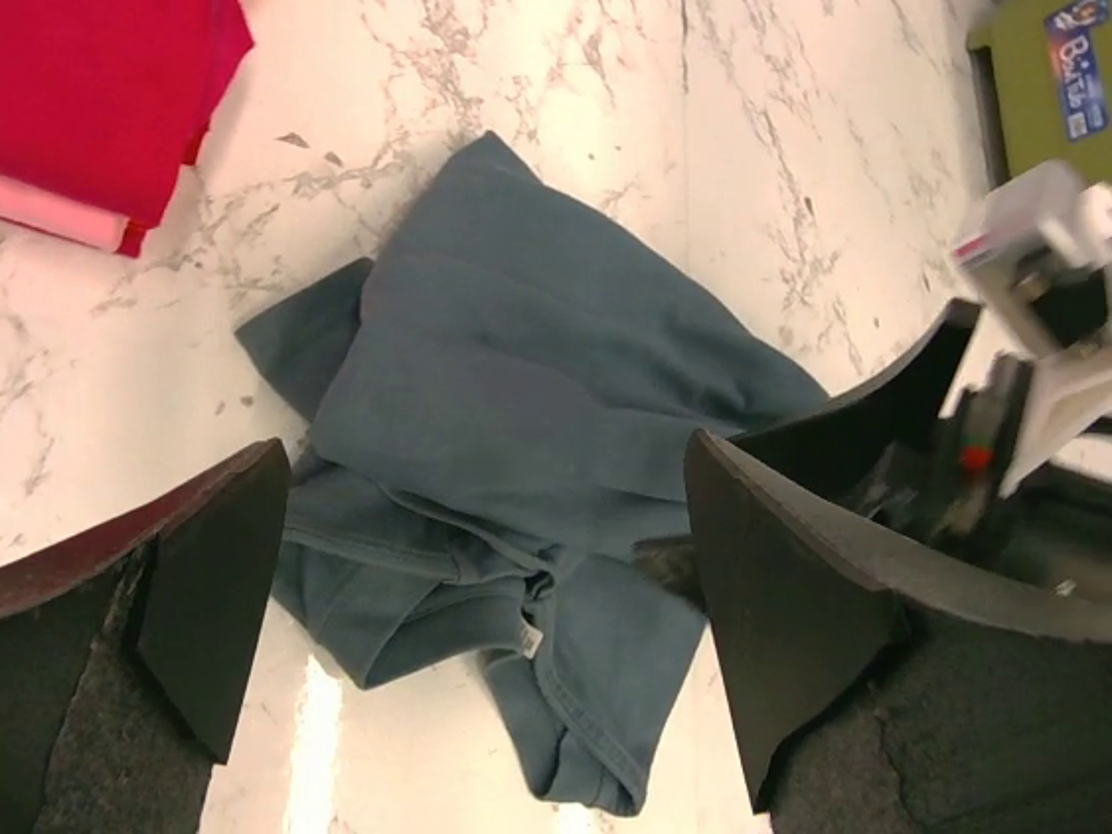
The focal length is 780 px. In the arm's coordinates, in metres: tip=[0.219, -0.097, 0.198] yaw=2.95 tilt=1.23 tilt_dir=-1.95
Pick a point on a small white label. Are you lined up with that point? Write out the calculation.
Small white label: at (530, 637)
Where the gripper would land if lowered straight down: (259, 535)
Gap right in the picture ≈ 0.114 m
Gap up in the picture ≈ -0.039 m
Picture right, in the arm's axes = (cos(yaw), sin(yaw)) = (cos(2.95), sin(2.95)) = (-0.982, 0.190)
Picture up, in the arm's axes = (-sin(yaw), cos(yaw)) = (-0.190, -0.982)
Move = gap right × picture right + gap up × picture up = 0.114 × (-0.982, 0.190) + (-0.039) × (-0.190, -0.982) = (-0.105, 0.060) m
Goal = tip + move = (0.219, -0.097) + (-0.105, 0.060) = (0.114, -0.037) m
Distance to move = √((-0.105)² + 0.060²) = 0.121 m
Lined up (within 0.02 m)? 0.121 ≥ 0.02, so no
